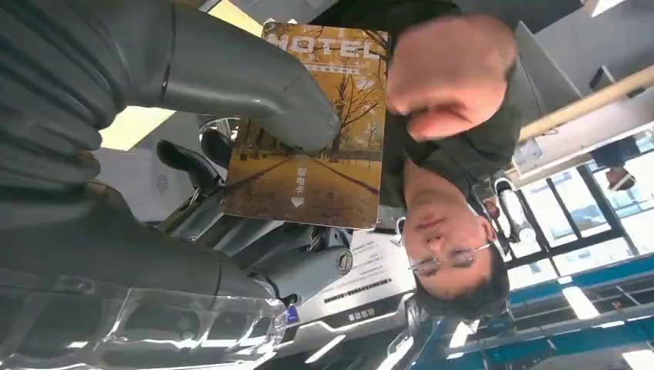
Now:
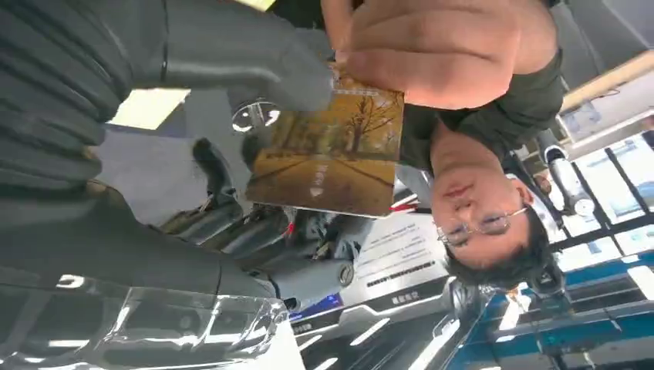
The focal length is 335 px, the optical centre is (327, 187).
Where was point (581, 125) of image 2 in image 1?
[526, 159]
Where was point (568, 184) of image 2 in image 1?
[514, 214]
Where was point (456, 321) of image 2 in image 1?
[409, 338]
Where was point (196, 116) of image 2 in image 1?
[162, 129]
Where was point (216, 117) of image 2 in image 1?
[182, 131]
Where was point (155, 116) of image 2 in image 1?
[128, 139]
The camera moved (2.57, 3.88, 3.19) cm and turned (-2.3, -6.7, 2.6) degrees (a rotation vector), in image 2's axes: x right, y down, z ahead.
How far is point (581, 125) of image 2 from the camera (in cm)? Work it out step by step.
Same point in image 1: (526, 159)
Lens distortion: small
Corrected for the turn = (526, 159) rotated by (2.3, 6.7, -2.6) degrees = (582, 132)
Shift in y = 132 - 125 = 7 px, too small to triangulate
Depth by eye ~ 216.7 cm
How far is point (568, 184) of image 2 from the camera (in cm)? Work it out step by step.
Same point in image 1: (514, 214)
Lens distortion: small
Corrected for the turn = (514, 214) rotated by (2.3, 6.7, -2.6) degrees = (570, 192)
Shift in y = 192 - 184 = 8 px, too small to triangulate
Depth by eye ~ 164.2 cm
